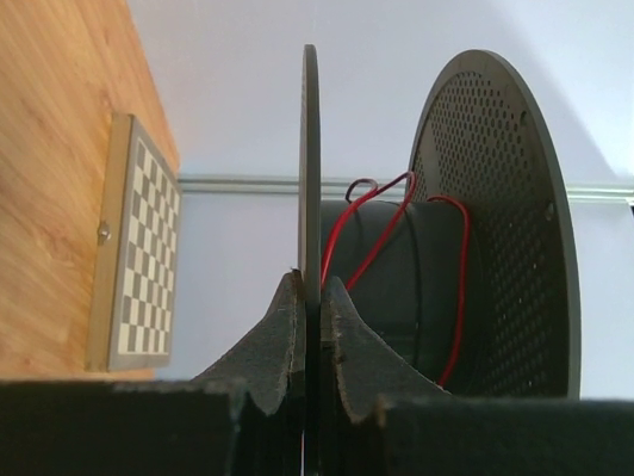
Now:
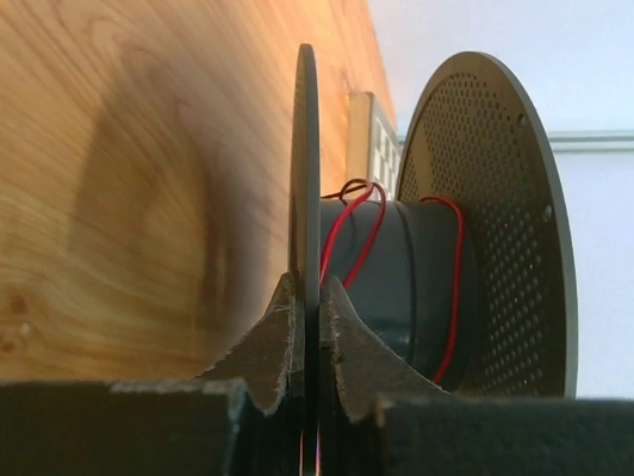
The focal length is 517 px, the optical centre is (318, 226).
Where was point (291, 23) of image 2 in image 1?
[37, 32]
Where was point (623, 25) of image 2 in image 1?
[352, 86]
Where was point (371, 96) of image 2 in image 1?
[132, 117]
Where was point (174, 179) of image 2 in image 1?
out of view
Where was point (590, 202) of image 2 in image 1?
hidden
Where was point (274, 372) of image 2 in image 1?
on the gripper
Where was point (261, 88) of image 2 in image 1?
out of view
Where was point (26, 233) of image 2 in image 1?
out of view
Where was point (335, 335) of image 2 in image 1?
on the gripper
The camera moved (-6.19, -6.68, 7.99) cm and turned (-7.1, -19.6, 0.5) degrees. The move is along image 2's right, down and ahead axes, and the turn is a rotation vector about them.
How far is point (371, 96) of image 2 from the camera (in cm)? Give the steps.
Same point in image 1: (132, 117)
Lens distortion: small
Without the rotation = (132, 117) rotated by (7.1, 19.6, -0.5) degrees = (312, 57)
Shift in x = 312 - 371 = -59 px
Pixels from centre = 312 - 318 = -6 px
Depth = (focal length * move right - pixels from centre * move ahead) / shift = (517 * (-6.19) - (-6) * 7.99) / (-59) = (-3200.23 - (-47.94)) / (-59) = -3152.29 / (-59) = 53.4 cm
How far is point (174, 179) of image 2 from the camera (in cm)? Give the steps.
Same point in image 1: out of view, so can't triangulate
Depth by eye: about 21.9 cm
